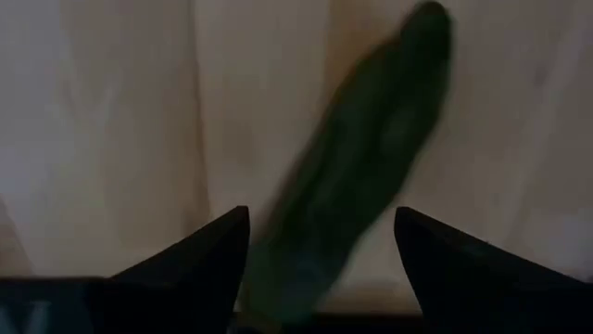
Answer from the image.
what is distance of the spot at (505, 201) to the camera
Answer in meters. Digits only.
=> 0.147
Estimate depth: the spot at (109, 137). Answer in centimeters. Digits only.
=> 12.6
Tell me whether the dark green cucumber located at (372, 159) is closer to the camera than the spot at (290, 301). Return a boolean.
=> True
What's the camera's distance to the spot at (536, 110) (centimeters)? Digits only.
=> 12.8
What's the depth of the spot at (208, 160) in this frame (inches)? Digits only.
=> 5.2
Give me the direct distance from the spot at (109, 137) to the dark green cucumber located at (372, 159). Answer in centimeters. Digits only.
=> 11.1
